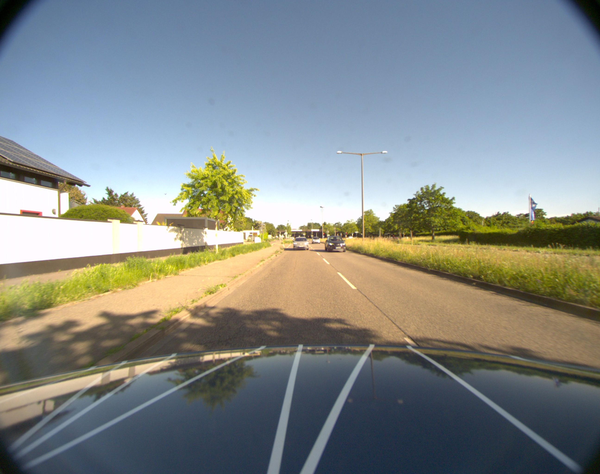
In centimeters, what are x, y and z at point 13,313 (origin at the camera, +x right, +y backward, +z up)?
(-523, -383, -135)

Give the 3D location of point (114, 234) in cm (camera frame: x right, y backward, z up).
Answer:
(-863, -972, 21)

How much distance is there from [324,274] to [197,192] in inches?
369

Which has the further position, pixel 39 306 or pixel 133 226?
pixel 133 226

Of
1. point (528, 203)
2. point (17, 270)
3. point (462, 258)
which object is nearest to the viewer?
point (17, 270)

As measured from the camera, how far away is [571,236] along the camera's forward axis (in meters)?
21.9

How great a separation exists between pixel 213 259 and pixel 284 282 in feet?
20.4

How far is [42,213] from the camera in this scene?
38.5 feet

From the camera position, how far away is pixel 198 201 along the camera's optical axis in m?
13.5

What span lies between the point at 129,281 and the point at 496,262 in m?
11.9

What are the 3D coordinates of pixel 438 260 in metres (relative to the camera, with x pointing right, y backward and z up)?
(6.07, -9.32, -0.95)

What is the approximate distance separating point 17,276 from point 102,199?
266 feet

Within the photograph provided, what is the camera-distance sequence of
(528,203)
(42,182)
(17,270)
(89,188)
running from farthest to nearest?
(528,203) > (89,188) > (42,182) > (17,270)

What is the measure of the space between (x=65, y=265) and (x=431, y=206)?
51.0 m

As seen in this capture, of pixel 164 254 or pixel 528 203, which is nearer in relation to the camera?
pixel 164 254

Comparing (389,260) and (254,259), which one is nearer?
(389,260)

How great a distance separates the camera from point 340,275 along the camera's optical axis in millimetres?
9093

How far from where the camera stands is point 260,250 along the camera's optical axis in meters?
23.5

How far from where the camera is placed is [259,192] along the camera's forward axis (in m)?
14.5

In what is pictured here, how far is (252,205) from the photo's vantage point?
15.2 m

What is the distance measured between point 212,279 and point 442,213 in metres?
49.2

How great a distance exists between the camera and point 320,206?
73035 millimetres

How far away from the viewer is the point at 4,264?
622 centimetres
